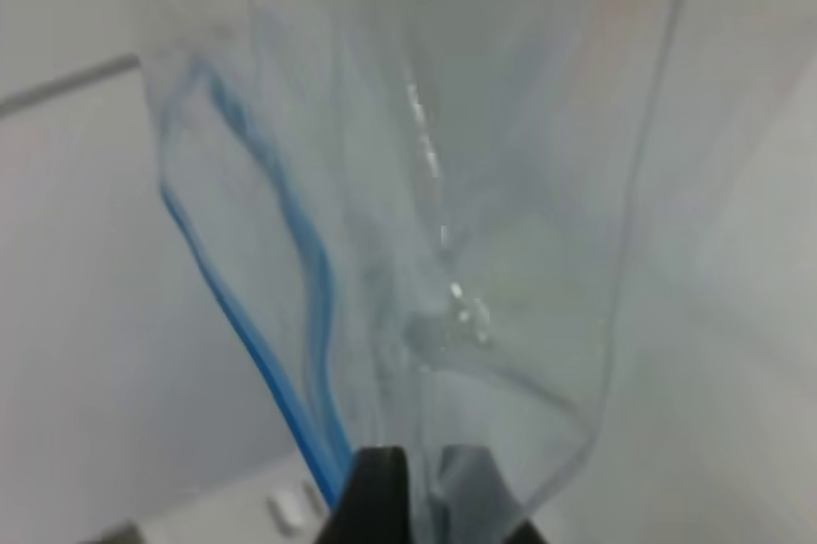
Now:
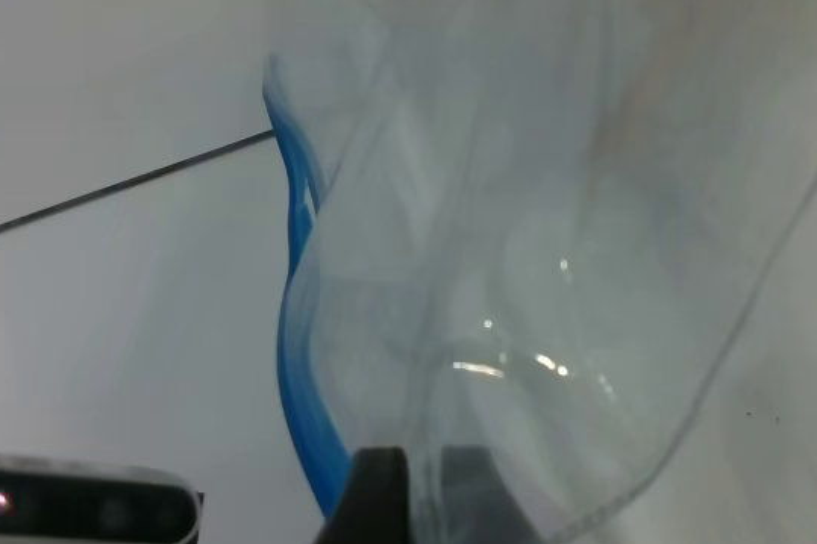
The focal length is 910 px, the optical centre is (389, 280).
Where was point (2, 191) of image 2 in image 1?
out of view
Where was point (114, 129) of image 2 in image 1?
out of view
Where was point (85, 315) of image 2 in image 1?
out of view
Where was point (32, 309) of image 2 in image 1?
out of view
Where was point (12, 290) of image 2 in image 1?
out of view
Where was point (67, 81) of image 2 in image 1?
out of view
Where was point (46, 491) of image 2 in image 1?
on the gripper
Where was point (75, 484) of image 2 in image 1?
on the gripper
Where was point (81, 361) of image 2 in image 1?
out of view
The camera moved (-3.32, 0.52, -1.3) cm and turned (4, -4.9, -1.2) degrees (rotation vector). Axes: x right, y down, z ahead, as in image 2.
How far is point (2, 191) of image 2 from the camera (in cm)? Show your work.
Match in image 1: out of view, so can't triangulate
Depth ≈ 59.0 cm
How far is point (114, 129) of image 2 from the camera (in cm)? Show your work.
Match in image 1: out of view, so can't triangulate
Depth ≈ 58.0 cm
